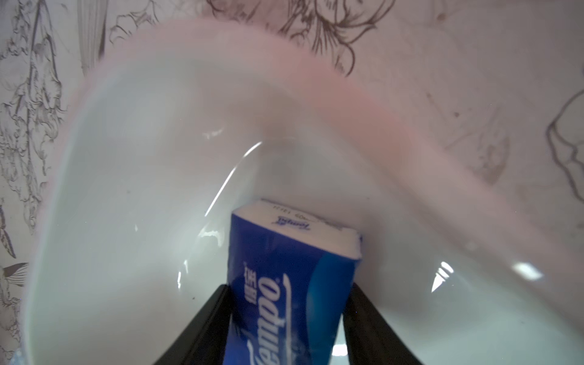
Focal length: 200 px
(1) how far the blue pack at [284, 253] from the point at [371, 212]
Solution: 4.2 centimeters
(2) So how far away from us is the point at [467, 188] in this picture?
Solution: 7.6 centimeters
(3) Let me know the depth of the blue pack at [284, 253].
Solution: 7.5 centimeters
